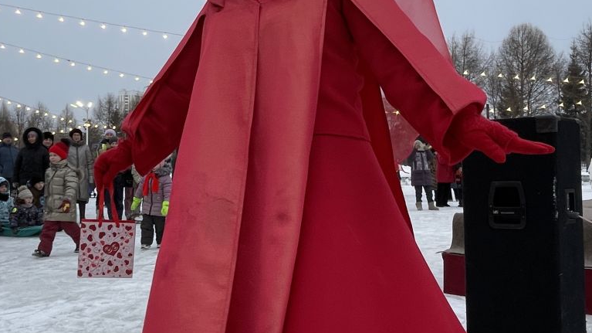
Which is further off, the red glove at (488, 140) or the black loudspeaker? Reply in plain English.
The black loudspeaker lies farther out.

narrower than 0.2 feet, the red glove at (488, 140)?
nope

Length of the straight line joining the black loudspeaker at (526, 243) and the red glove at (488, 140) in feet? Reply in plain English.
About 6.9 feet, straight-line.

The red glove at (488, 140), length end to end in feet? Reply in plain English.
Approximately 0.9 feet.

